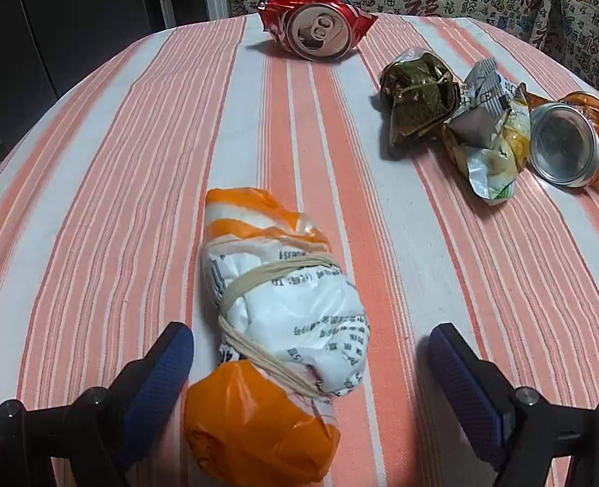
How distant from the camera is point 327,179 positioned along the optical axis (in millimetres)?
162

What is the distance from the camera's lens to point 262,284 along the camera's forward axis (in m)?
0.094

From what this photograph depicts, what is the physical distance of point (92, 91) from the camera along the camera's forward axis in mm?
238

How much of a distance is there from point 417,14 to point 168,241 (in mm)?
970

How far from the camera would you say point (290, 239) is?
4.01 inches

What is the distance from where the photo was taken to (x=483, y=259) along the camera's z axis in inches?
5.19

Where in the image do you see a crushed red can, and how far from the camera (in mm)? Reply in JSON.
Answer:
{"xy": [317, 24], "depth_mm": 219}

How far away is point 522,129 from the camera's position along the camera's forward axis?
0.143 m

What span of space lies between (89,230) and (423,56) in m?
0.223

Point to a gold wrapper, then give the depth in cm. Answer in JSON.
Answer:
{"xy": [417, 96], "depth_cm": 16.2}

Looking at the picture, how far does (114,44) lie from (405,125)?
3.269 feet

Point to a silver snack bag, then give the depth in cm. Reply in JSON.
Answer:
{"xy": [488, 133], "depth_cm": 13.7}

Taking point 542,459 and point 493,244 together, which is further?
point 493,244

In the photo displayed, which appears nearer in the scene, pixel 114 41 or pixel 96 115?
pixel 96 115

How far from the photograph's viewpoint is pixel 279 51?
10.16 inches

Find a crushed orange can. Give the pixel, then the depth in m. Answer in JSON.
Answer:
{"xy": [574, 139], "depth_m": 0.140}

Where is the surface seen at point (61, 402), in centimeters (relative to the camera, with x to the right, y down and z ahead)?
(-9.7, 6.6, 9.8)

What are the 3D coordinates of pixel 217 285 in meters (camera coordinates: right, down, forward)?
(-0.025, 0.013, 0.098)

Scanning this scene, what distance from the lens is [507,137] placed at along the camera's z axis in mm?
142

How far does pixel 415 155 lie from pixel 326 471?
157 mm

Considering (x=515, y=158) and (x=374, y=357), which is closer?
(x=374, y=357)
